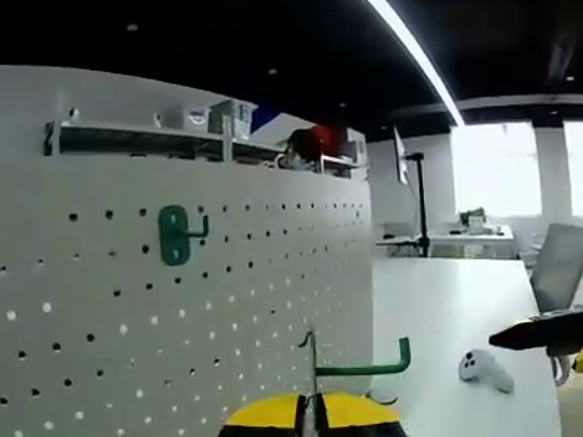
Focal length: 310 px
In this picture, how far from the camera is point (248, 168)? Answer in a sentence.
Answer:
It's about 28 cm away.
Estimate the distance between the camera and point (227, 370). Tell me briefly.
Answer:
Roughly 25 cm.
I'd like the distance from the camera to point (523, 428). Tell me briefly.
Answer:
Depth: 28 cm.
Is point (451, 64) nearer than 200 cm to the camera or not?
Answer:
Nope.
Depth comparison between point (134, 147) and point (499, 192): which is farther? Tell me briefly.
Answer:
Farther: point (499, 192)
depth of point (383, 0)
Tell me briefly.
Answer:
Roughly 181 cm.
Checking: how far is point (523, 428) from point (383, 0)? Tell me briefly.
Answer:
248 cm or so.
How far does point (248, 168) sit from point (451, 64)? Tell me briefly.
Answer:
Close to 420 cm.
